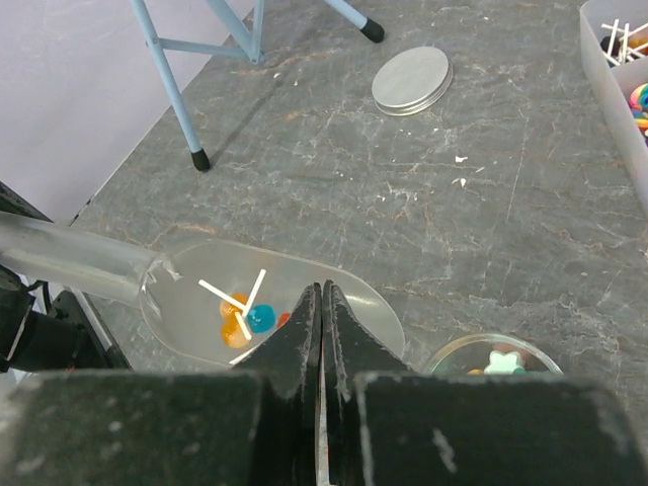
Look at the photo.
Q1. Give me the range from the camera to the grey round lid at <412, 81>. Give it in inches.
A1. 17.4 inches

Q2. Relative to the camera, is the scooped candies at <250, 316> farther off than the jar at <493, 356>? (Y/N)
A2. N

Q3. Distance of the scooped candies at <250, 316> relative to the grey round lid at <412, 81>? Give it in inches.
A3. 13.1 inches

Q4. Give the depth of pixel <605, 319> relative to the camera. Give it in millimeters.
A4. 274 millimeters

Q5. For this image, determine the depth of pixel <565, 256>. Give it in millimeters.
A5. 303 millimeters

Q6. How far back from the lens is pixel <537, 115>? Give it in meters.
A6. 0.367 meters

